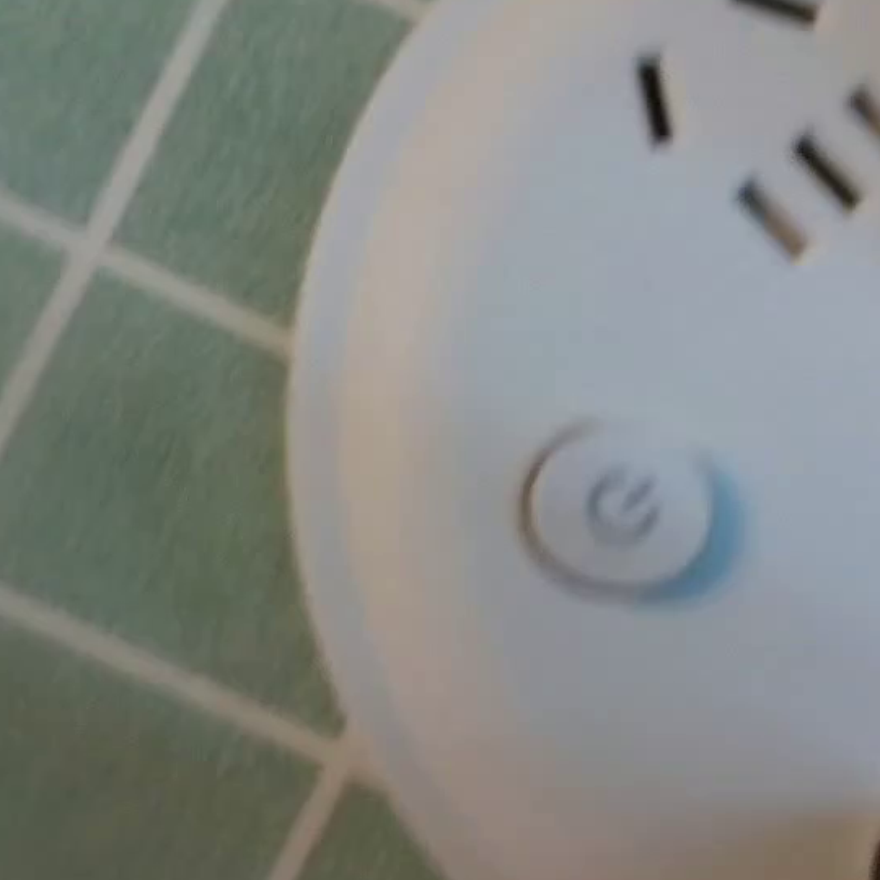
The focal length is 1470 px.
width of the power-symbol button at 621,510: 1.6 centimeters
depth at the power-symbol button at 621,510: 12.4 centimeters
